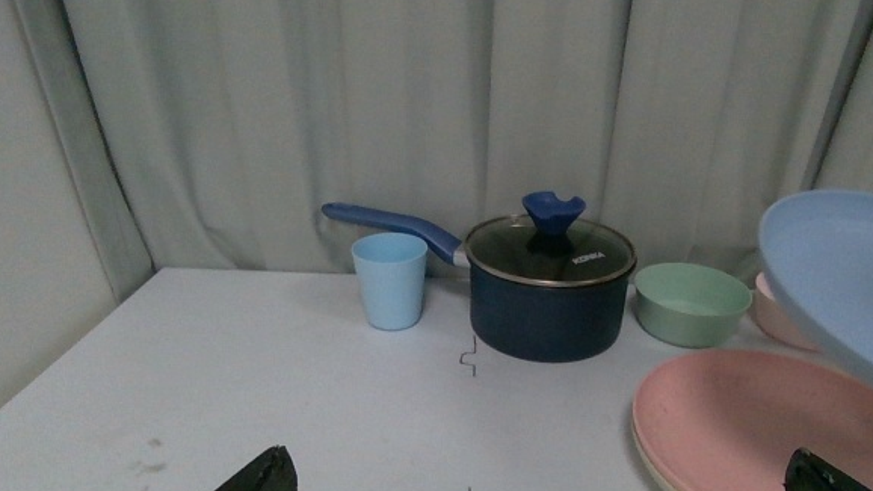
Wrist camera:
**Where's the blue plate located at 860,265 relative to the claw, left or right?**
Right.

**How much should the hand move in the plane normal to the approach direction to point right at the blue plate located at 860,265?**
Right 265 millimetres, down 104 millimetres.

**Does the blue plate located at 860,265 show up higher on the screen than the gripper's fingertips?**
Yes.

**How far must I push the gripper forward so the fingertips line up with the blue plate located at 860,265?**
309 millimetres.

